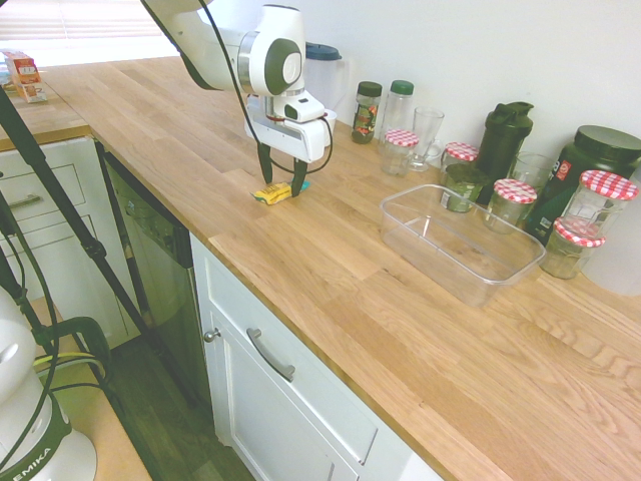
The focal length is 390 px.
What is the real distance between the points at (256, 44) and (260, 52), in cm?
1.5
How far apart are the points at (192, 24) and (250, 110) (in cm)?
24.7
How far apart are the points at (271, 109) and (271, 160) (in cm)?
15.3
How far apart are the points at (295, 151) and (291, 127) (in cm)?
4.6
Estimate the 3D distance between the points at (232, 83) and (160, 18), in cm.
13.9
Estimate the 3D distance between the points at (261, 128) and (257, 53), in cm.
22.1
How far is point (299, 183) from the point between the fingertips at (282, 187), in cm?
6.1
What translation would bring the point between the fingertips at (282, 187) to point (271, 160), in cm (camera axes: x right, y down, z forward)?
-2.4, -5.9, -0.5
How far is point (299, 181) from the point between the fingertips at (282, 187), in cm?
6.4
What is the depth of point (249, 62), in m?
0.594
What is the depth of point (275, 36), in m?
0.599
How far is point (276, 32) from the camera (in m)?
0.609
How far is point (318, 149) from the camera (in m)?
0.742
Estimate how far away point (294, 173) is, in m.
0.800
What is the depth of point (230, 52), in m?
0.599
